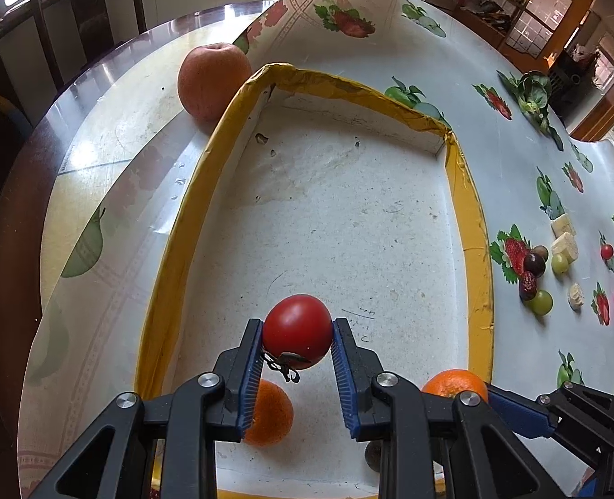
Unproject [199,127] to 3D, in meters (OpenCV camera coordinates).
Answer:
(-0.096, -0.111, 0.221)

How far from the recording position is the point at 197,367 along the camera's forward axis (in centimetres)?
13.8

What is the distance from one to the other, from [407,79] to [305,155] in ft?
0.66

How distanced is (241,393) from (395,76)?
0.36 m

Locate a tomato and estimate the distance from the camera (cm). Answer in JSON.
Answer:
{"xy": [297, 331], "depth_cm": 10.4}

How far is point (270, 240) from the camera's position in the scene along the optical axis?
0.18m

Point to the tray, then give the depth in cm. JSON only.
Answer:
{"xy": [474, 229], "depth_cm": 18.4}

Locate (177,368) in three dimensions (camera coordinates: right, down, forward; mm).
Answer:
(-72, 66, 134)

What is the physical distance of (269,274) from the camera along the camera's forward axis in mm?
171

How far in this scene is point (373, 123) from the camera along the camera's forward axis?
0.790 ft

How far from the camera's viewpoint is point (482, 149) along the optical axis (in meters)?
0.28

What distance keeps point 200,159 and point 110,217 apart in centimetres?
7.3

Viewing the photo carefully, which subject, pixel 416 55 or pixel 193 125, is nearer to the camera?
pixel 193 125

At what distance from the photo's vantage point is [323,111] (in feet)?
0.77

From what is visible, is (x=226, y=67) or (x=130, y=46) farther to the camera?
(x=130, y=46)

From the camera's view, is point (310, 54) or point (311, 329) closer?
point (311, 329)

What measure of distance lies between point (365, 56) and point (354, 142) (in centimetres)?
15.8

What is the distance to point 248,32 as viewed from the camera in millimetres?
235

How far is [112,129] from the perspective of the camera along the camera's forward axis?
0.786 ft
